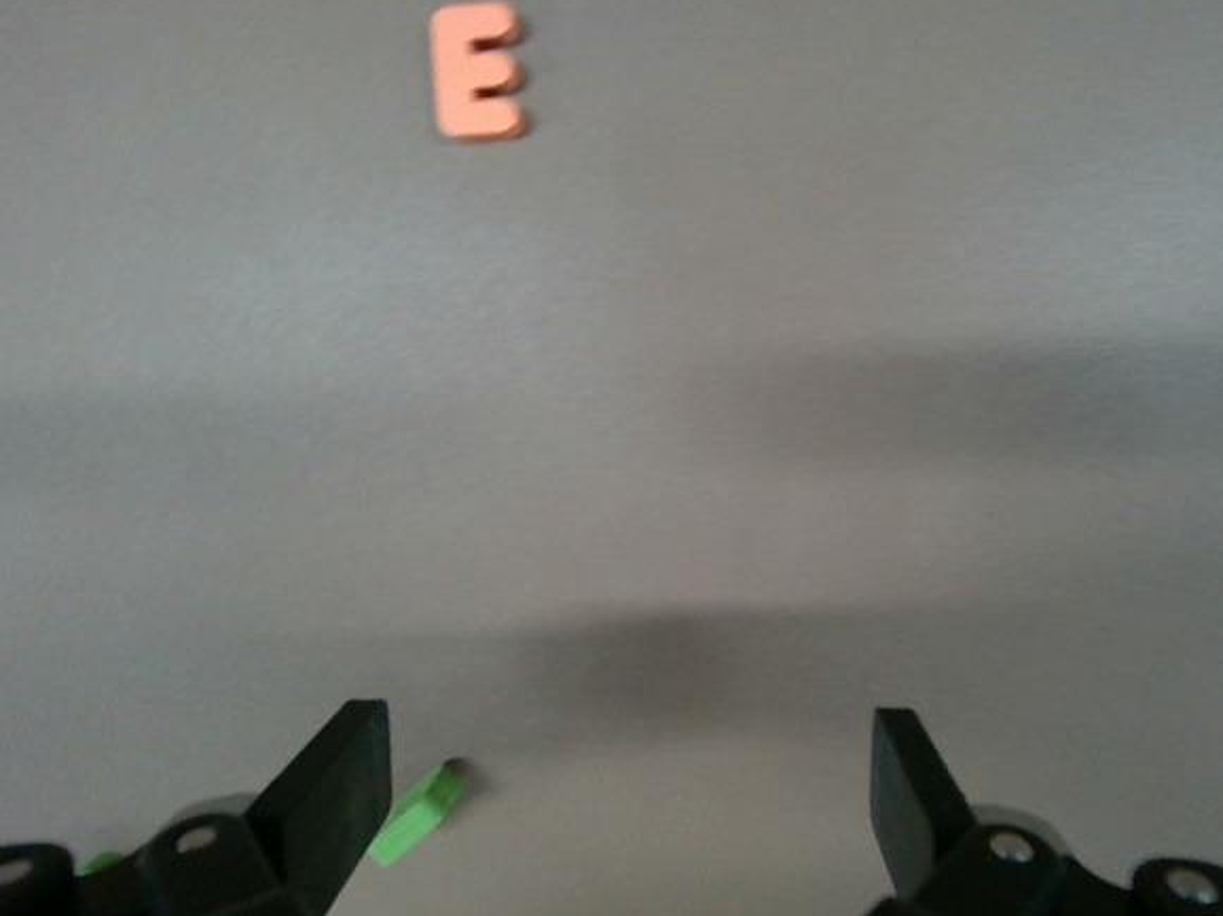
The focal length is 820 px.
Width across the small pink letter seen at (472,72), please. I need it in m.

0.022m

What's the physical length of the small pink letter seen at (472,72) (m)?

0.034m

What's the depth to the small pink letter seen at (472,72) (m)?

0.211m

